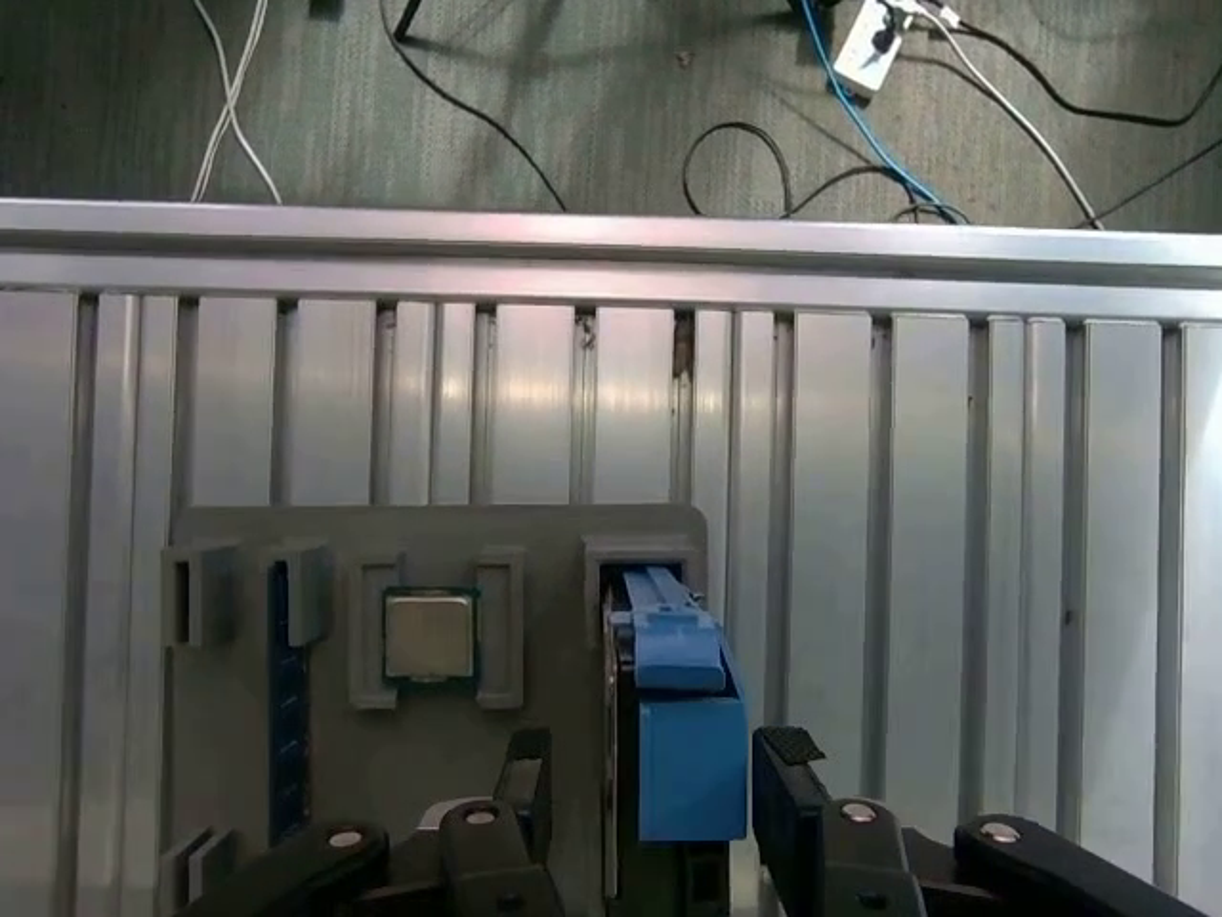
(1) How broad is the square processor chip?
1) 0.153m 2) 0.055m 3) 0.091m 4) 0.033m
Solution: 4)
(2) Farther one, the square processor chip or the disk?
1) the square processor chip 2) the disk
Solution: 1)
